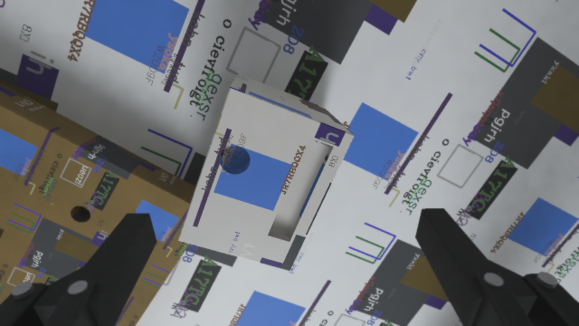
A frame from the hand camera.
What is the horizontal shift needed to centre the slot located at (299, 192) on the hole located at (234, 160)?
Roughly 38 millimetres
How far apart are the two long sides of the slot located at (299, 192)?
Roughly 13 millimetres
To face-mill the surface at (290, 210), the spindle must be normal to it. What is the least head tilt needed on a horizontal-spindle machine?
Roughly 90°
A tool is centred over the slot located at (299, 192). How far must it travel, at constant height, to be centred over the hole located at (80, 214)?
Roughly 145 millimetres
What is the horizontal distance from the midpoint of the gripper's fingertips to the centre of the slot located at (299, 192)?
Roughly 12 millimetres
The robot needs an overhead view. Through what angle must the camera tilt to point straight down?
Roughly 21°
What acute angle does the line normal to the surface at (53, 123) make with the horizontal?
Roughly 0°
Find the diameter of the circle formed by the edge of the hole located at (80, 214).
Roughly 13 millimetres
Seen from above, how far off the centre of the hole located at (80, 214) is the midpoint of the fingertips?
Roughly 136 millimetres
